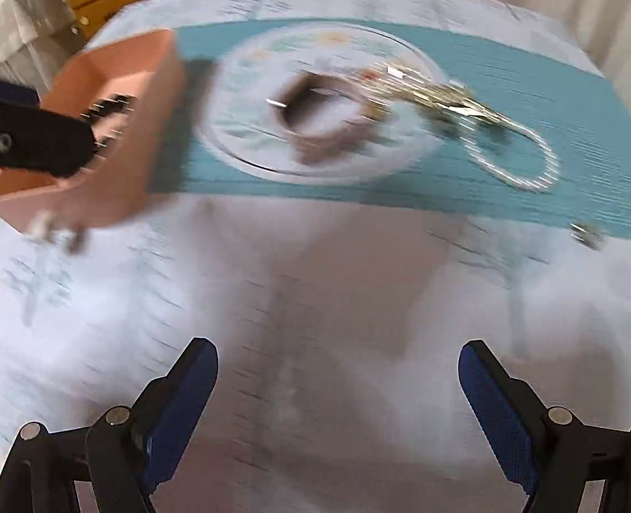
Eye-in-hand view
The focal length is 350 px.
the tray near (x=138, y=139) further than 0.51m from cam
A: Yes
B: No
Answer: B
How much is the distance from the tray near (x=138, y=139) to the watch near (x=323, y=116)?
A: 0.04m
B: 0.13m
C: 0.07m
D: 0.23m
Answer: B
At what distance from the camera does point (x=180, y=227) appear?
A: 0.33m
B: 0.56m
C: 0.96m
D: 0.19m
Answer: D
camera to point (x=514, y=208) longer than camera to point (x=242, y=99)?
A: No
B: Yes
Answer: A
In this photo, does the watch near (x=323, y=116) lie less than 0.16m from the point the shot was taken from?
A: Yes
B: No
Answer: B
